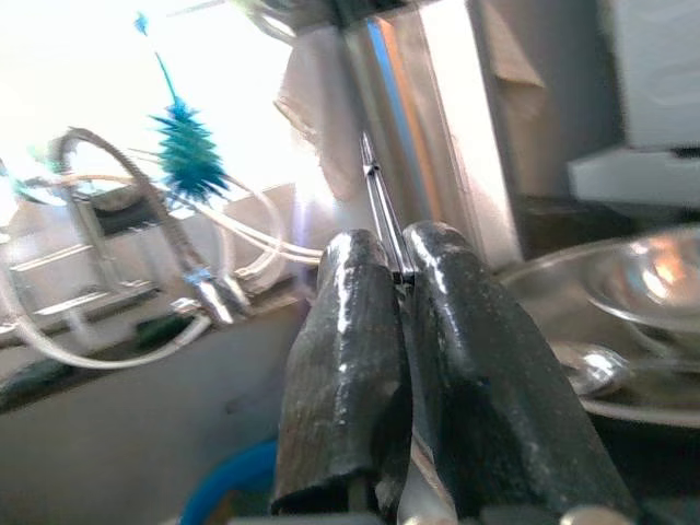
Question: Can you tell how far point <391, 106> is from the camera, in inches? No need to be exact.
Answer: About 14 in.

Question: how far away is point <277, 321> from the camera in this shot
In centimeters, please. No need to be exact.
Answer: Looks like 52 cm.

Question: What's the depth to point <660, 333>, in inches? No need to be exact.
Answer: Roughly 9 in from the viewpoint.

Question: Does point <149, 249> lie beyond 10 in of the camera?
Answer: yes

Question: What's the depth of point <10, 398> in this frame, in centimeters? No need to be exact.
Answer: Close to 47 cm.

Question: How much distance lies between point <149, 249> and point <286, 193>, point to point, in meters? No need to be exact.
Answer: Estimated: 0.18 m.

